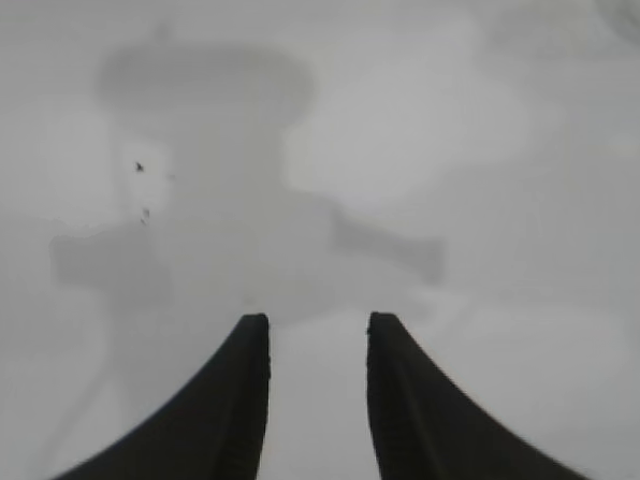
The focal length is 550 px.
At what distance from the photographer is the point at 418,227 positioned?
0.246m

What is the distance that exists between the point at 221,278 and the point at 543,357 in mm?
152

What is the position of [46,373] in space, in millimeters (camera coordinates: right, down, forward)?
(-126, 62, 259)

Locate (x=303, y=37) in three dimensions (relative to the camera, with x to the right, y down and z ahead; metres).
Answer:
(-0.007, -0.085, 0.230)

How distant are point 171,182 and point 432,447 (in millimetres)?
193

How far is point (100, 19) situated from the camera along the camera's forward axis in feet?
0.752

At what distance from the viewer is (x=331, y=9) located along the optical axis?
22.8cm

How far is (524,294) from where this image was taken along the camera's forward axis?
0.826 ft

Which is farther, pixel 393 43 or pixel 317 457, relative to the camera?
pixel 317 457

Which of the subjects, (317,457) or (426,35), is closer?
(426,35)

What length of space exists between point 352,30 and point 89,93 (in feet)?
0.374

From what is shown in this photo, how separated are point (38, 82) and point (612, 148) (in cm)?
24.5

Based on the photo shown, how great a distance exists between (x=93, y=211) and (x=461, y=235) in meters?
0.162

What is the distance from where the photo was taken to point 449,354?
258mm

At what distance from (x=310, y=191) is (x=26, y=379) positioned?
15.8 centimetres

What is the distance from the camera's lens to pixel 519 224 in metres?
0.245

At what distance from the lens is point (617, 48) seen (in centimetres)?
23.0

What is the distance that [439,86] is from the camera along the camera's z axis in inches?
9.19

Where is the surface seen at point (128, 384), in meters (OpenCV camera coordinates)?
(-0.089, 0.067, 0.261)

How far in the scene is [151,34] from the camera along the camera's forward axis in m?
0.230
